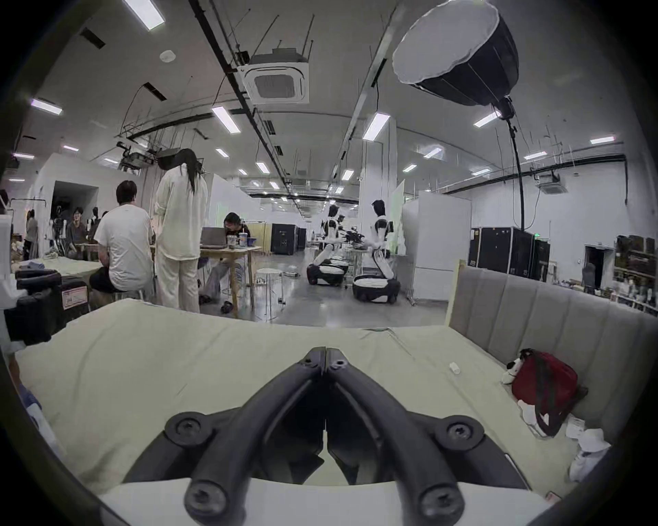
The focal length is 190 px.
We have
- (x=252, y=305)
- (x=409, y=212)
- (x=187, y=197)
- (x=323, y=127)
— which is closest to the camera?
(x=187, y=197)

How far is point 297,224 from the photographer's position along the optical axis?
765.3cm

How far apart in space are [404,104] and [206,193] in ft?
17.806

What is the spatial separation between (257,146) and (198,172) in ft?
19.837

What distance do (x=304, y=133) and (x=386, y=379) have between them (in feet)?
24.194

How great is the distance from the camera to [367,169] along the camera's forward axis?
17.968 feet

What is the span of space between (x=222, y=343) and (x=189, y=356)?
0.145 m

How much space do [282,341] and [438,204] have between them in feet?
9.595

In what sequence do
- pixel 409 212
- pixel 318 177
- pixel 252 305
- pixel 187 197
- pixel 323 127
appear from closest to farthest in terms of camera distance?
pixel 187 197, pixel 252 305, pixel 409 212, pixel 323 127, pixel 318 177

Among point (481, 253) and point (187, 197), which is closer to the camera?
point (187, 197)

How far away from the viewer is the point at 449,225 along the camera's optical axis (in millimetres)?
2644

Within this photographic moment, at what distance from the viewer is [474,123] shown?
11.781 feet

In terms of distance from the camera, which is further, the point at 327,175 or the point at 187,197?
the point at 327,175

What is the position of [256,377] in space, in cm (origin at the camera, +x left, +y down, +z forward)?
(21.5, 33.8, 48.7)

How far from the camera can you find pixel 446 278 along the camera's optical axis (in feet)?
9.097

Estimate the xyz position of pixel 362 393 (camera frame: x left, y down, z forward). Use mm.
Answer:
(-13, 50, 64)

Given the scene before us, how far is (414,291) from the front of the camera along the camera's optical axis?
2.864m

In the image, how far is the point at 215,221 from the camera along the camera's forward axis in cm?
583.7

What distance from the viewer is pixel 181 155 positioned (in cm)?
106.5

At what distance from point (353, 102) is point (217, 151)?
5.284 meters

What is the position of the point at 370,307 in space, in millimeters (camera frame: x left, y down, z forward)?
(-569, 606, 2613)

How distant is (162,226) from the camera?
102.3 centimetres

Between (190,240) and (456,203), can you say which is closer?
(190,240)
